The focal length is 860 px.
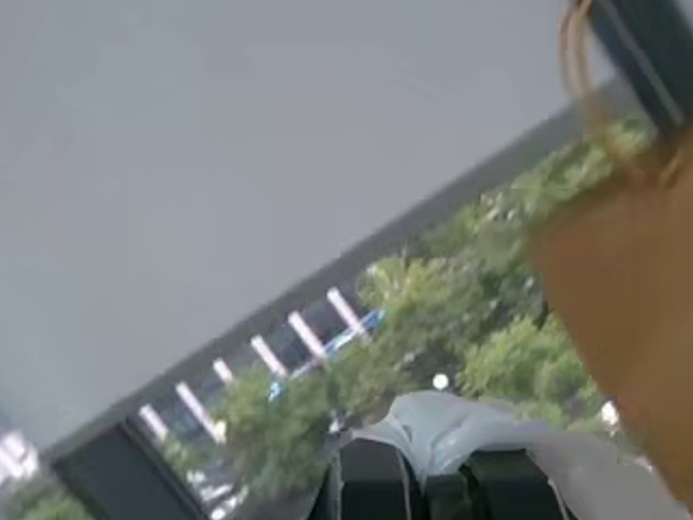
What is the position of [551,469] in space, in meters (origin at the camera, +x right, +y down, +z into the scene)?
(0.023, 0.023, 0.094)

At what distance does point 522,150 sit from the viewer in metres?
0.76

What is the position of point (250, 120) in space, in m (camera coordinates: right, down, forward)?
(-0.094, -0.134, 0.850)

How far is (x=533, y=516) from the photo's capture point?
7.2 cm

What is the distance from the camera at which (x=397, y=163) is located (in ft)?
2.65

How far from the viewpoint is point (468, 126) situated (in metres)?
0.77

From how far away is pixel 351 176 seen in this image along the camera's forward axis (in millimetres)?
832

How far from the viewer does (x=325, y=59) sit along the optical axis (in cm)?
80.1

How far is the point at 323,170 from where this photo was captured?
2.757ft

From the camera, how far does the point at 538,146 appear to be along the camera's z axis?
0.75 m

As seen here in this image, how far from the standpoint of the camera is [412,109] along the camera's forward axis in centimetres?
78.5
